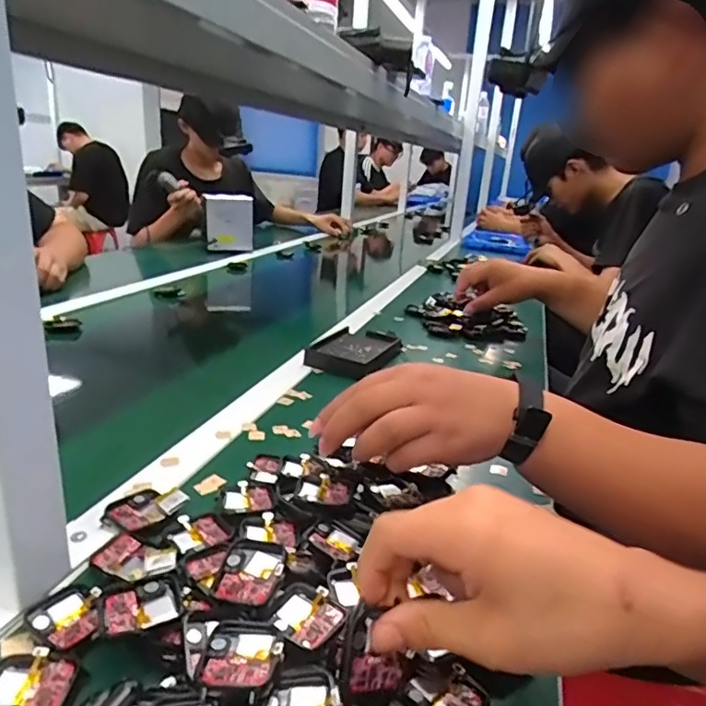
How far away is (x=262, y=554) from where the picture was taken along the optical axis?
1.105 ft

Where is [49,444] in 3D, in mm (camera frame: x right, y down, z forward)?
(-173, 52, 317)

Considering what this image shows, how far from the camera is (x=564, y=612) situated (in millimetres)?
238

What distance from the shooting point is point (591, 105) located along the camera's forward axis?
0.640 metres

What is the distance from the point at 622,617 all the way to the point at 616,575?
0.017 m

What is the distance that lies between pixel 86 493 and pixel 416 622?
2.108 metres

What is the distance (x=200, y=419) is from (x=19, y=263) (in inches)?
77.17

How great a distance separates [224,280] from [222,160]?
62.9cm

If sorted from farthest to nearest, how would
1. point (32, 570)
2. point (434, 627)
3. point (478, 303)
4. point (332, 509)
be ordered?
point (478, 303) > point (332, 509) > point (32, 570) > point (434, 627)

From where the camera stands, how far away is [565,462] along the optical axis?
419 millimetres

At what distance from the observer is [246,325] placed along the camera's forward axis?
77.80 inches

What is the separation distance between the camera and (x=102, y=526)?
0.396m

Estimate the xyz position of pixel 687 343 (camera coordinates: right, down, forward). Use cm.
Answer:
(27.1, -0.8, 45.3)

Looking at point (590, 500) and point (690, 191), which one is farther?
point (690, 191)

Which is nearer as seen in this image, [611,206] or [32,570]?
[32,570]

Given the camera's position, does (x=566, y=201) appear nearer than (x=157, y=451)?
Yes

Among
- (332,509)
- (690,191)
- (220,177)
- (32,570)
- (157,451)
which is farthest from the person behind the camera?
(157,451)

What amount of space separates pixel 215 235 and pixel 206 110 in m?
0.404

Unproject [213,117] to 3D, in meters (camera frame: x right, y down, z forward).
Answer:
(-0.412, -0.695, 1.647)

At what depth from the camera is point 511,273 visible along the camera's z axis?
881mm

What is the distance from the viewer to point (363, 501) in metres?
0.435

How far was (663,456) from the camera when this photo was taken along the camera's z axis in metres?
0.421

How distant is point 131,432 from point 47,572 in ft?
6.278
